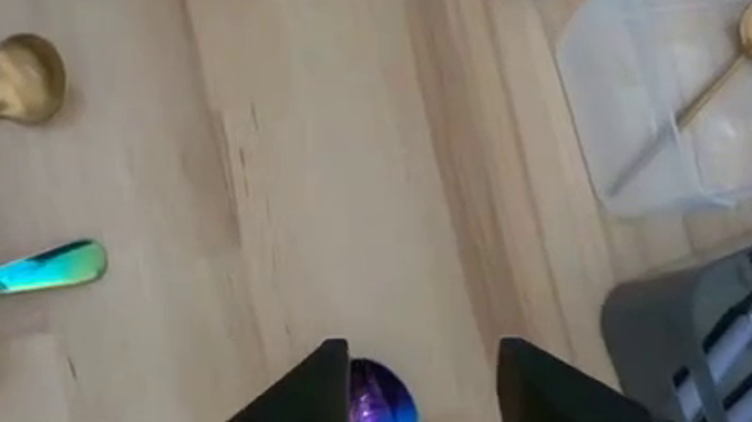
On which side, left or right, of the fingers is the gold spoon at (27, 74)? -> Left
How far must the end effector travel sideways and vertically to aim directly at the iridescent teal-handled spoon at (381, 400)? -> Left 0.3 inches and down 4.1 inches
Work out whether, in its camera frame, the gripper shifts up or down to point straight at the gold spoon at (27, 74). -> Up
